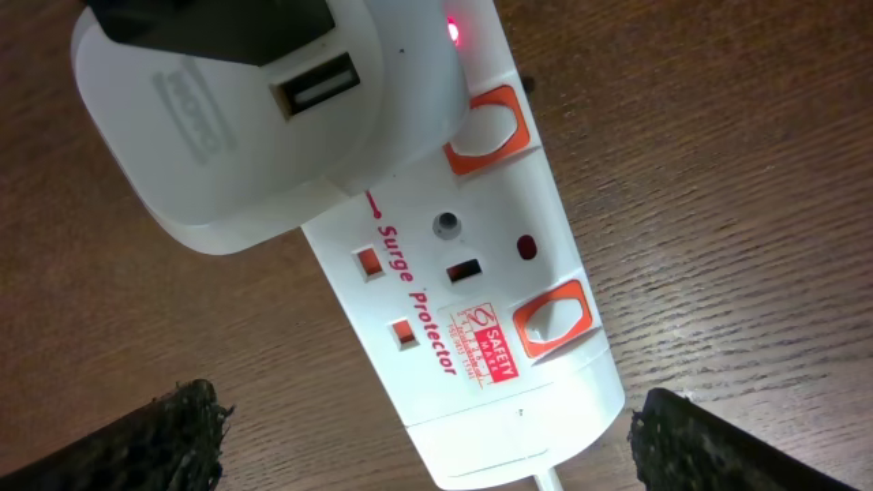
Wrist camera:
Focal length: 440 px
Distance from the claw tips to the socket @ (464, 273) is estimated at 3.5 cm.
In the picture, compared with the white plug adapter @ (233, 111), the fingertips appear lower.
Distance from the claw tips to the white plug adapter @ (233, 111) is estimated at 6.9 cm.
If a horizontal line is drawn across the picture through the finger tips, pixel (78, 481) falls below it.
